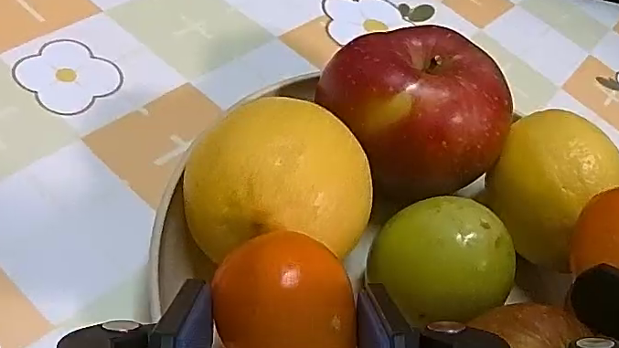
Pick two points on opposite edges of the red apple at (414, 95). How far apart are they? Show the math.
True size ≈ 6.1 cm
Edge pixels: (373, 33), (472, 182)
Size in the image = √((472 − 373)² + (182 − 33)²) = 179 px
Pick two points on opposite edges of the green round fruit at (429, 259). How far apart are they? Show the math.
True size ≈ 4.5 cm
Edge pixels: (366, 265), (515, 253)
Size in the image = √((515 − 366)² + (265 − 253)²) = 149 px
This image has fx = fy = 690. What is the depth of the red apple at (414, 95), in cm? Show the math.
Distance = focal length × true size / size in the image = 690 × 6.1 / 179 = 23.5 cm
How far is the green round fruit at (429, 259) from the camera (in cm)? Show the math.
Distance = focal length × true size / size in the image = 690 × 4.5 / 149 = 20.8 cm
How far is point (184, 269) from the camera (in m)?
0.190
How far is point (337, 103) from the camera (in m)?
0.226
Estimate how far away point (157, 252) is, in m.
0.188
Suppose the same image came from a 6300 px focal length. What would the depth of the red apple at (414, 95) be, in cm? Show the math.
Distance = focal length × true size / size in the image = 6300 × 6.1 / 179 = 214.7 cm
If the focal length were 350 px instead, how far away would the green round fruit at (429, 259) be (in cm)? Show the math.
Distance = focal length × true size / size in the image = 350 × 4.5 / 149 = 10.6 cm
